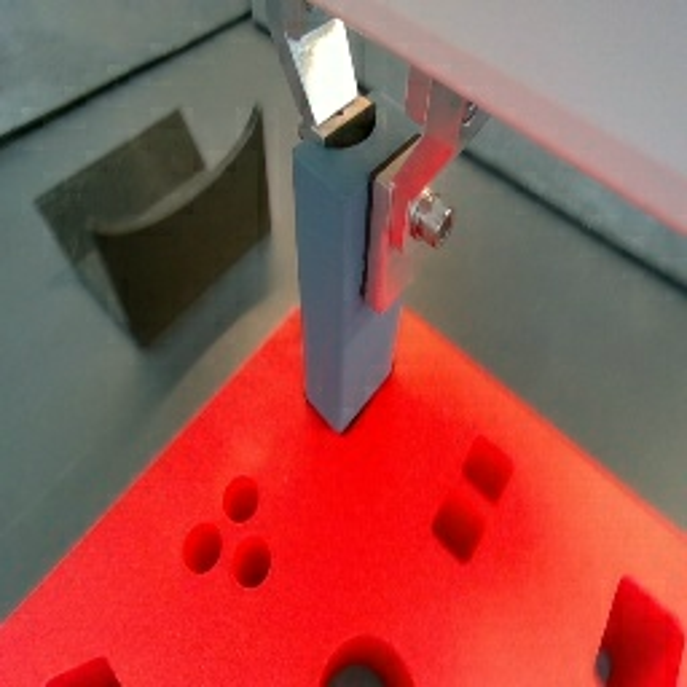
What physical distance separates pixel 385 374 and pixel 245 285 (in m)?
0.138

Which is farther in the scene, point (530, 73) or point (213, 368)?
point (213, 368)

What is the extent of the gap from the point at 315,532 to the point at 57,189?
253 mm

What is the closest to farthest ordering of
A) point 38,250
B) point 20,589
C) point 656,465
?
1. point 20,589
2. point 656,465
3. point 38,250

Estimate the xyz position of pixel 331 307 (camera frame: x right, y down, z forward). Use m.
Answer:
(-0.001, -0.010, 0.148)

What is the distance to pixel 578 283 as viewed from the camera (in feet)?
1.000

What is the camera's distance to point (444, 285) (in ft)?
0.985

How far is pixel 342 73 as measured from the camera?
0.415 feet

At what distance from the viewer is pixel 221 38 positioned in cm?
46.7

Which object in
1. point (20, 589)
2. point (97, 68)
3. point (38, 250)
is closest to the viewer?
point (20, 589)

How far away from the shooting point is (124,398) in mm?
250

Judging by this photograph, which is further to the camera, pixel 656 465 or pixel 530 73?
pixel 656 465

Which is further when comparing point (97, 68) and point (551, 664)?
point (97, 68)

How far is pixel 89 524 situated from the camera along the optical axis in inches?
8.45

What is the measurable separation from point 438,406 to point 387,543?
55 mm

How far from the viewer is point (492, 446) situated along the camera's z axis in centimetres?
18.8

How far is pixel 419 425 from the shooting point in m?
0.191

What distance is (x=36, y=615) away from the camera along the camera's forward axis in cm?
15.0

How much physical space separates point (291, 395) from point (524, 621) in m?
0.116

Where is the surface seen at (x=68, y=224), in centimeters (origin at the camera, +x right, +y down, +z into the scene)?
(-18.3, -6.3, 28.6)

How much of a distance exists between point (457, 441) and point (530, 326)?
13.2 cm

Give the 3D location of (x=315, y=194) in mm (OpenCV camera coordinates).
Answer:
(-6, -34, 126)

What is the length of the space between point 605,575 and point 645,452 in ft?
0.370
